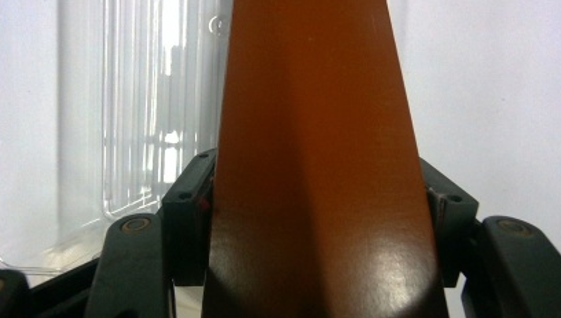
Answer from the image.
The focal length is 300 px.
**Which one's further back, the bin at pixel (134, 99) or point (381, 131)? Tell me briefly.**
Farther: the bin at pixel (134, 99)

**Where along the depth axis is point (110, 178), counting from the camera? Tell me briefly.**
Estimated at 20.1 centimetres.

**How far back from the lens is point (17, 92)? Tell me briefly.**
About 19.9 centimetres from the camera.

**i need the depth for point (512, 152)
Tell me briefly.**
Approximately 19.3 centimetres.

